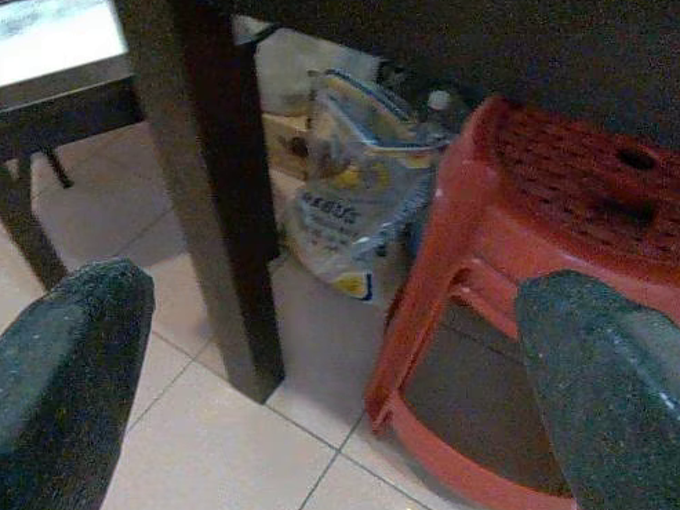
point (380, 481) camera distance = 75.9 centimetres
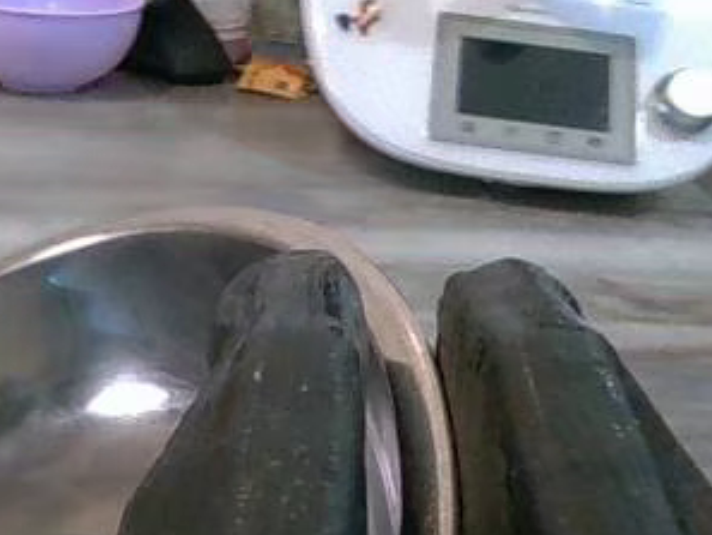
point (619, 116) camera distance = 56.8 centimetres
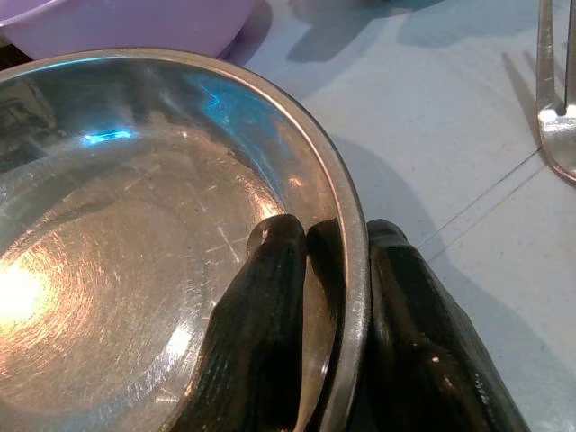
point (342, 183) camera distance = 8.5 centimetres
